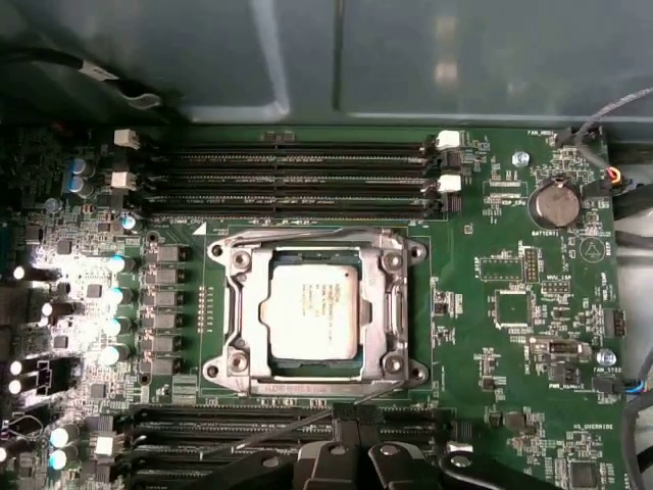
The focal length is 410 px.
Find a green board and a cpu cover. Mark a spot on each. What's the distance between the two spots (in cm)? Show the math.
Green board: pixel (510, 307), depth ≈ 18.8 cm
Cpu cover: pixel (317, 248), depth ≈ 18.8 cm
Difference in the image plane ≈ 9.4 cm
Depth difference = 18.8 - 18.8 = 0.0 cm
Total distance = sqrt(difference in the image plane^2 + depth difference^2) = sqrt(9.4^2 + 0.0^2) = 9.4 cm
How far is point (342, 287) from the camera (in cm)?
18.2
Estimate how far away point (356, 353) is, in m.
0.18
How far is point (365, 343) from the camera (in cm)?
17.9
